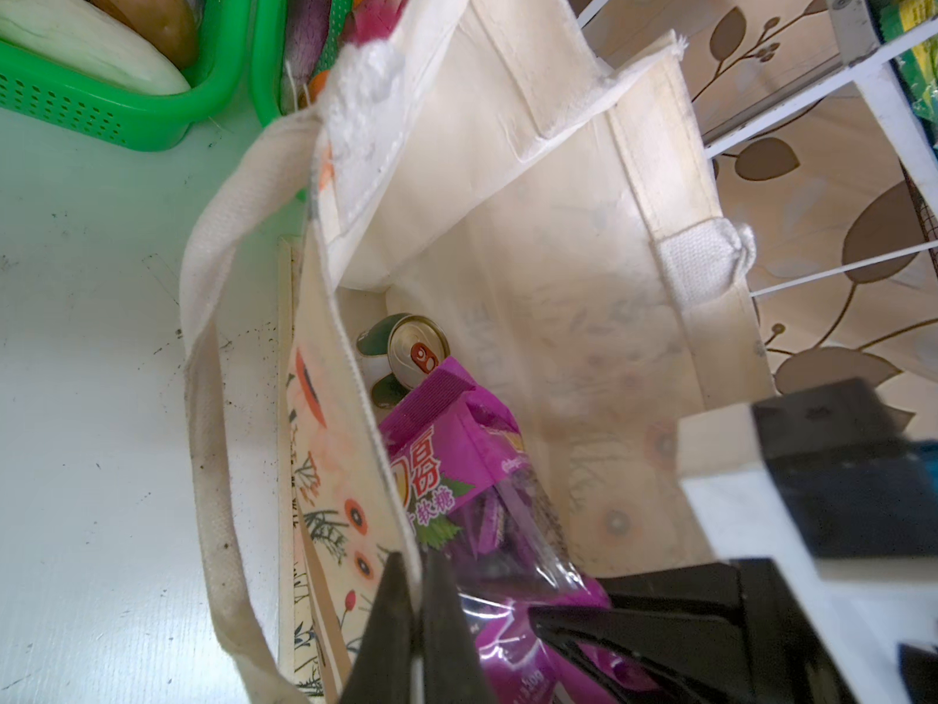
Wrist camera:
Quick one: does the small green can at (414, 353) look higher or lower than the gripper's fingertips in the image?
Higher
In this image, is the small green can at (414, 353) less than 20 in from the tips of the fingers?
Yes
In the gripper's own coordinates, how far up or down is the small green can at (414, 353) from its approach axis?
1.5 in down
